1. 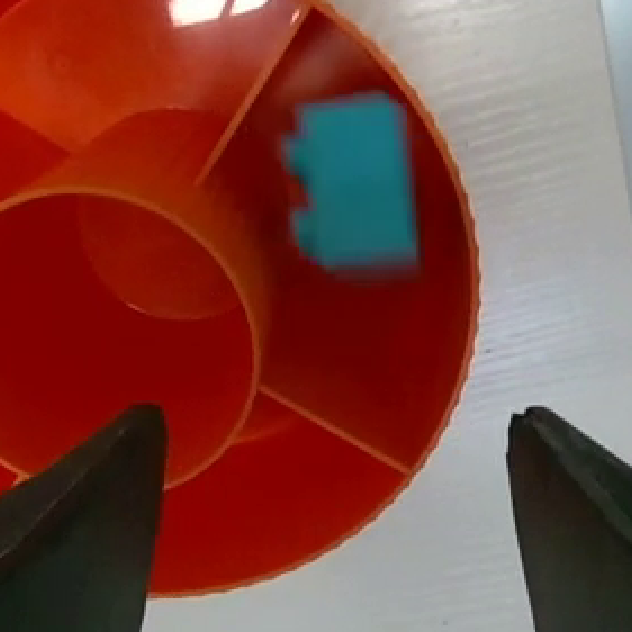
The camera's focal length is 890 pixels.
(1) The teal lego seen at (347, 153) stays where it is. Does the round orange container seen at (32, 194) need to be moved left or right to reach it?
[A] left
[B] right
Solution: B
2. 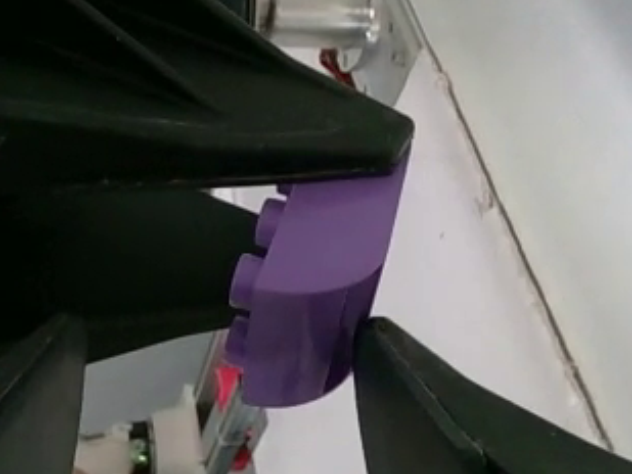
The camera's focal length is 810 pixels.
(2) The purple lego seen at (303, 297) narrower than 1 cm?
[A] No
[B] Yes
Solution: A
